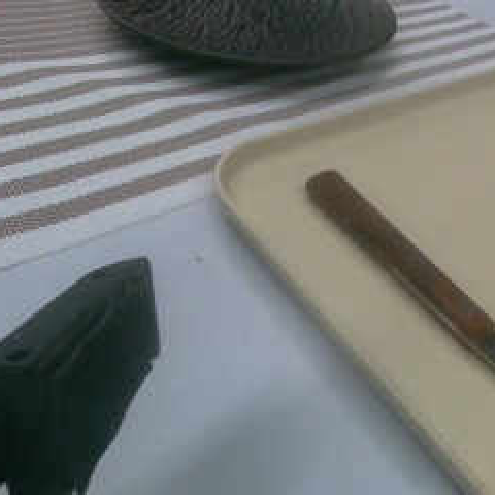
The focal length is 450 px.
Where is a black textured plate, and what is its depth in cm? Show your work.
Position in the image: (287, 34)
Opposite edges: (141, 33), (392, 33)
Apparent size = 392 - 141 = 251 px
Real size ≈ 16.6 cm
Distance = focal length · real size / apparent size = 450 · 16.6 / 251 = 29.8 cm
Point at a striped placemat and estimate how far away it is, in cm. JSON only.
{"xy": [54, 128], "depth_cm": 22.0}
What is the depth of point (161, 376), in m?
0.142
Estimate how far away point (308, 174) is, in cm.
21.9
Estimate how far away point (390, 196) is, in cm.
21.7
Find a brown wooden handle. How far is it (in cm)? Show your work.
Position in the image: (335, 194)
Opposite edges: (315, 176), (483, 337)
Apparent size = √((483 - 315)² + (337 - 176)²) = 233 px
Real size ≈ 9.7 cm
Distance = focal length · real size / apparent size = 450 · 9.7 / 233 = 18.7 cm
